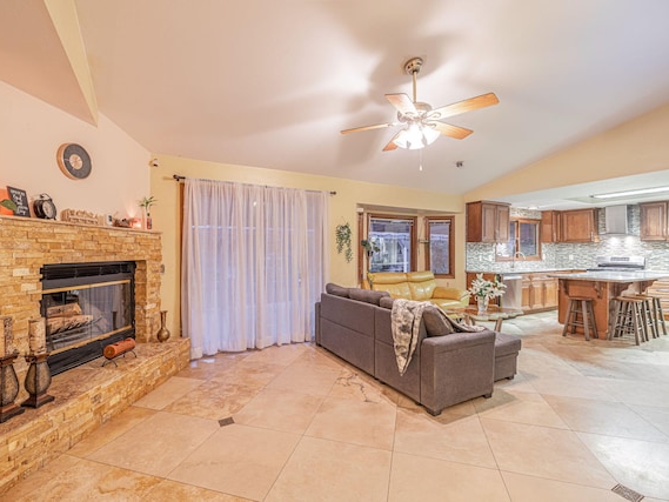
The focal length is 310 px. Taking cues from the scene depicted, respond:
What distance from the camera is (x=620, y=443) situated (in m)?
2.35

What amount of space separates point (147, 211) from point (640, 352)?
672 cm

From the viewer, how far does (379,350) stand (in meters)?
3.29

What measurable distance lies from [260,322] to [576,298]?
4944 millimetres

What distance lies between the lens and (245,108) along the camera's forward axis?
3237 mm

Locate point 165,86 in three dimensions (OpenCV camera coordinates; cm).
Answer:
(-154, -149, 279)

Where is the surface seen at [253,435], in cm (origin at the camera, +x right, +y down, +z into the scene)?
(-63, 142, 239)

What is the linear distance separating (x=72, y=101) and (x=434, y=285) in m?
5.71

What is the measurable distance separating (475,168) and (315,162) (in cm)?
280

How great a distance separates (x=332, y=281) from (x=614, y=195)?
5.42m

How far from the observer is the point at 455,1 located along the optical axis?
2274mm

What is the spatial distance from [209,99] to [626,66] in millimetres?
4094

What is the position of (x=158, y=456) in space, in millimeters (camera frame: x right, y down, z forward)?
(-1219, 1418, 2122)

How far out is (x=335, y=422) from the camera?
2.58 metres

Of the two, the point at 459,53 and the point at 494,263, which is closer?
the point at 459,53

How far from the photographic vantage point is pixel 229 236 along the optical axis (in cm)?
422

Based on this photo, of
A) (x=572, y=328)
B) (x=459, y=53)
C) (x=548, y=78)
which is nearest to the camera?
(x=459, y=53)

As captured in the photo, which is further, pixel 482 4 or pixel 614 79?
pixel 614 79

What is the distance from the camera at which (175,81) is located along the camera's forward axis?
2.75 meters

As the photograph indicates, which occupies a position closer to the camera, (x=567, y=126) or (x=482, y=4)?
(x=482, y=4)

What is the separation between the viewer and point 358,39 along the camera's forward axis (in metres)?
2.50

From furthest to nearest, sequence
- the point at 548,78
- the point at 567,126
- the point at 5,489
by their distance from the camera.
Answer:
the point at 567,126
the point at 548,78
the point at 5,489

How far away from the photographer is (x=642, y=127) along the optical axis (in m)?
4.16
